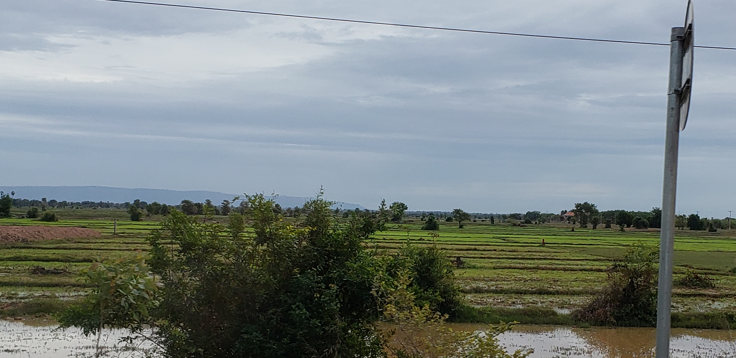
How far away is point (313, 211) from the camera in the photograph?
38.4 ft

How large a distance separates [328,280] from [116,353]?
36.5 feet

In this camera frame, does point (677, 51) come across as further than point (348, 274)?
No

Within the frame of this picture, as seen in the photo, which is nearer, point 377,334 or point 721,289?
point 377,334

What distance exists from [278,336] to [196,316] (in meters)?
1.03

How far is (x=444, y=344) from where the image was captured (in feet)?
29.7

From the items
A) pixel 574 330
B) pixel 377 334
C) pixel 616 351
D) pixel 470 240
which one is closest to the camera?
pixel 377 334

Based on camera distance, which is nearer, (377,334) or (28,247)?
(377,334)

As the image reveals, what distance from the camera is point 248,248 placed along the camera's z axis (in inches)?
450

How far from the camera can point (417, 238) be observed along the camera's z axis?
53.0 m

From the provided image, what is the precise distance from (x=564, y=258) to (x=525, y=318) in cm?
2655

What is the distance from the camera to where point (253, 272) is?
11.3 m

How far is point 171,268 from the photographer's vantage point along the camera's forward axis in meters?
11.4

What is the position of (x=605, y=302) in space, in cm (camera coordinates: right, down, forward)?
(843, 439, 3046)

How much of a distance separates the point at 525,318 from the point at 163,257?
20.5m

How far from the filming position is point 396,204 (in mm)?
12061

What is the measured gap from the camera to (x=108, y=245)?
54.2 metres

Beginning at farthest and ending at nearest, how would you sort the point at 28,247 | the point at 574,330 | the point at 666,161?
the point at 28,247
the point at 574,330
the point at 666,161

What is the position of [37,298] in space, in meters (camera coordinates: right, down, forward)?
(-10.86, 4.07, 31.41)

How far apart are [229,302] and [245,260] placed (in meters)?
0.56

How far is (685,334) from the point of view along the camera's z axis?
90.4 ft

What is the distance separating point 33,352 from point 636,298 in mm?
19229

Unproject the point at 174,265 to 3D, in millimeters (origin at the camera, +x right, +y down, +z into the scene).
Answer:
(-2343, 1086, 11368)
